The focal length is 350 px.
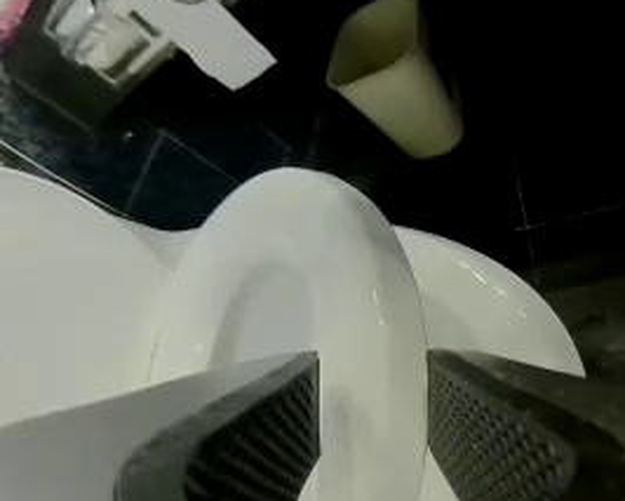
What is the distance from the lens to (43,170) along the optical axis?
24.37 inches

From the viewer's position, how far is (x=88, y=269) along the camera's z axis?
0.46m

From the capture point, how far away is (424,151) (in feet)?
2.52

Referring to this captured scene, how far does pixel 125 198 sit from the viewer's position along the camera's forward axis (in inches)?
29.68

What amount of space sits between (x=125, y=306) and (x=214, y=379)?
0.45 metres

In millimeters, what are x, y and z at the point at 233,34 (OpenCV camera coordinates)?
(-114, -281, 418)

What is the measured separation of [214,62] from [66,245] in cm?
32.4

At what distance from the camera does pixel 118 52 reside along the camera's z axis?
47.9cm

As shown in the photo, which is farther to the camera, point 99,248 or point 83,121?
point 83,121

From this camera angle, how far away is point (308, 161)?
1.08m

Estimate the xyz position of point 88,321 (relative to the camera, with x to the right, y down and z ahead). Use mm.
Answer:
(-293, 101, 450)

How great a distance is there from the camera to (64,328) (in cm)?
43.2

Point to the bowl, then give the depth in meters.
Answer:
[513, 332], 0.242 meters

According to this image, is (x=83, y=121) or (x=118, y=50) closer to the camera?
(x=118, y=50)

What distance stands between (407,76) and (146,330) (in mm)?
578

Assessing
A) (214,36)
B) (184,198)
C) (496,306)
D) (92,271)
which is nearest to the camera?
(496,306)

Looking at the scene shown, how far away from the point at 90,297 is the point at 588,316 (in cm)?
74.5

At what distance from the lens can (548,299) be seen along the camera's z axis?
546 mm
